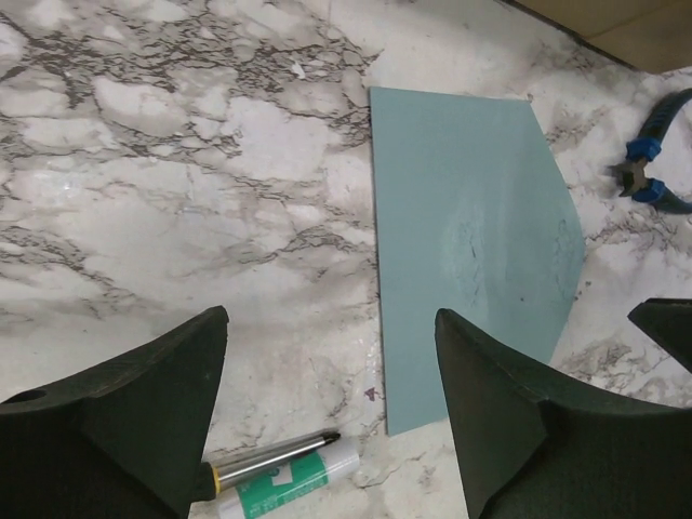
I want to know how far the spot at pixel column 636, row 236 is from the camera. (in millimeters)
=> 397 mm
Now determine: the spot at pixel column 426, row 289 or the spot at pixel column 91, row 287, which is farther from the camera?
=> the spot at pixel column 426, row 289
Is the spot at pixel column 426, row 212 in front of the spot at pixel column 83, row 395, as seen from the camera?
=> no
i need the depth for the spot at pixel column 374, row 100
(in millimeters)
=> 254 mm
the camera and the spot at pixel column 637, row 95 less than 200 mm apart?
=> no
